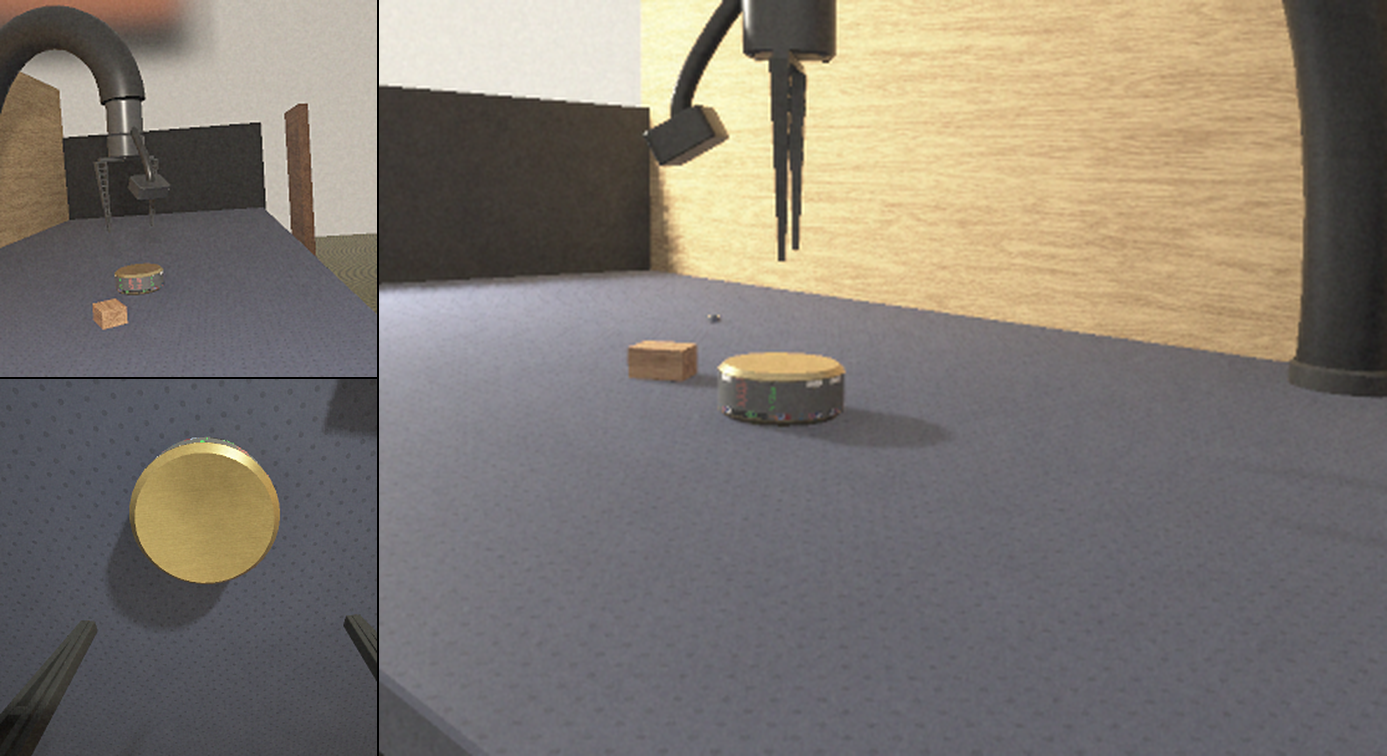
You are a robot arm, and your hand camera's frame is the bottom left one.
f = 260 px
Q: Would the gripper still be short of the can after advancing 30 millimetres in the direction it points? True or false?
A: True
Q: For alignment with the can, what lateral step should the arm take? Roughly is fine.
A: Left 7 millimetres
